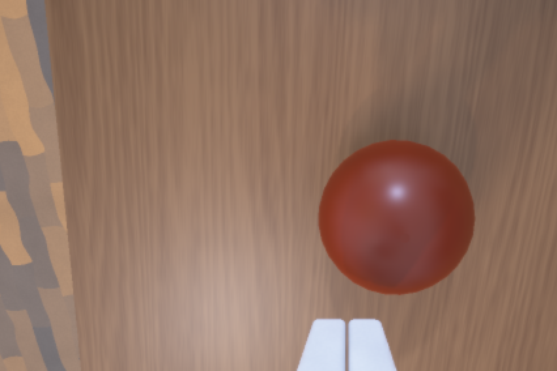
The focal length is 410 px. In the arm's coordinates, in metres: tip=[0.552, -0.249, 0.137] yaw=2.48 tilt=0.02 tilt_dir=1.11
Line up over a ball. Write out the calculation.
Ball: at (396, 217)
Spot straight below the gripper: (346, 263)
Error right in the image ≈ 0.016 m
Error up in the image ≈ 0.034 m
Image right, in the arm's axes = (cos(yaw), sin(yaw)) = (cos(2.48), sin(2.48)) = (-0.789, 0.614)
Image up, in the arm's axes = (-sin(yaw), cos(yaw)) = (-0.614, -0.789)
Move = error right * image right + error up * image up = 0.016 * (-0.789, 0.614) + 0.034 * (-0.614, -0.789) = (-0.034, -0.017) m
New position = tip + move = (0.552, -0.249) + (-0.034, -0.017) = (0.518, -0.266) m
Distance to move = sqrt((-0.034)^2 + (-0.017)^2) = 0.038 m
Lined up before moving (within 0.02 m)? 0.038 >= 0.02, so no
